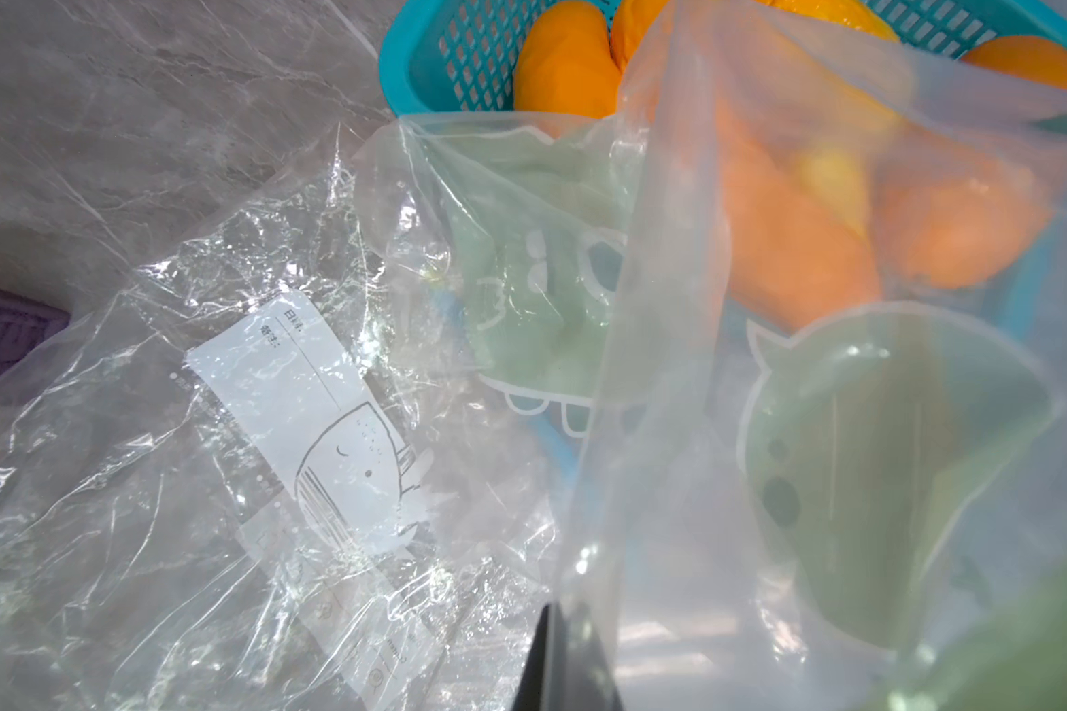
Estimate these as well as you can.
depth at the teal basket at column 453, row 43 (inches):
9.4
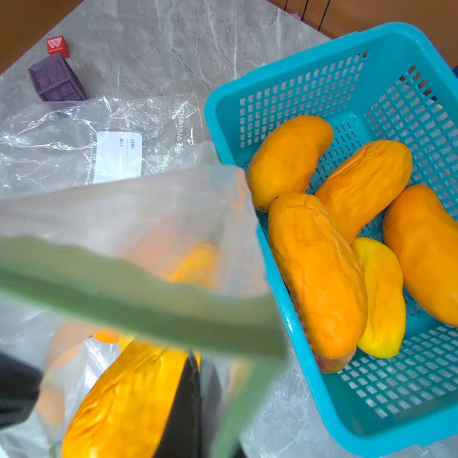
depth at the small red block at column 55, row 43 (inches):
17.4
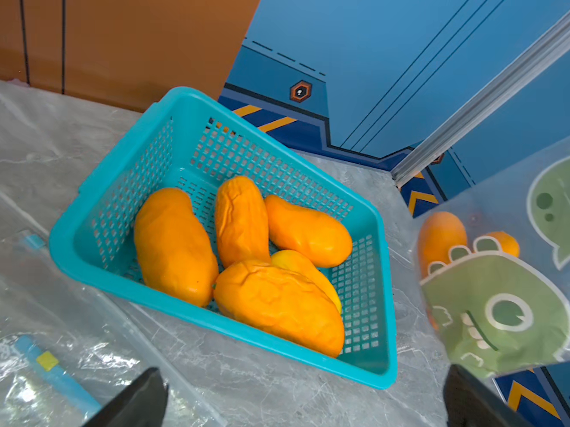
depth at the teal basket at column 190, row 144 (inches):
15.9
